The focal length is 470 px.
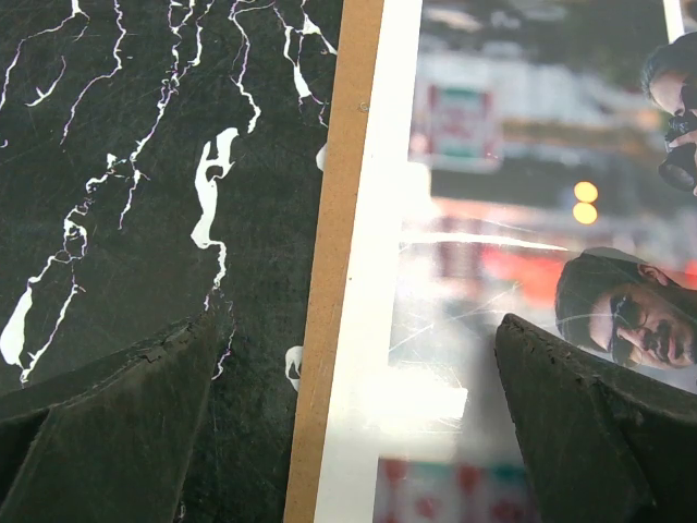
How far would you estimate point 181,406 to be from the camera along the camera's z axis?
0.120 metres

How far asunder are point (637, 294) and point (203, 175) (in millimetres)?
162

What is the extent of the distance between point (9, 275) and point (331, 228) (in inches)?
4.61

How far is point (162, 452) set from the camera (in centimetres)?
11.0

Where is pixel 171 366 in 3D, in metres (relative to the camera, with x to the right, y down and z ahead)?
(-0.043, 0.026, 0.115)

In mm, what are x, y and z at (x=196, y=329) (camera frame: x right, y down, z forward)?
(-42, 19, 132)

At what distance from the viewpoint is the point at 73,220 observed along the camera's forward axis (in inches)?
7.01

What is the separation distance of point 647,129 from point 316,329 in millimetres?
148

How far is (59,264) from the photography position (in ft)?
0.564

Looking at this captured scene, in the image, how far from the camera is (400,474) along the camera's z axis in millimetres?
138

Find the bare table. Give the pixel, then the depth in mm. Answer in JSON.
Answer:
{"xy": [73, 163], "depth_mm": 187}

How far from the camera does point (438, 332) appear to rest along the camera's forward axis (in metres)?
0.153

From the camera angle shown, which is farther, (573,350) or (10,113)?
(10,113)

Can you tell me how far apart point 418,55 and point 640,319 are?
0.132m

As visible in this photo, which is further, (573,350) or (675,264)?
(675,264)

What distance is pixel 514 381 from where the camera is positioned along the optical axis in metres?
0.131

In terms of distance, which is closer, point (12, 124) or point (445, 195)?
point (445, 195)

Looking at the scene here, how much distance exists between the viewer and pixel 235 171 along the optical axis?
0.596 ft
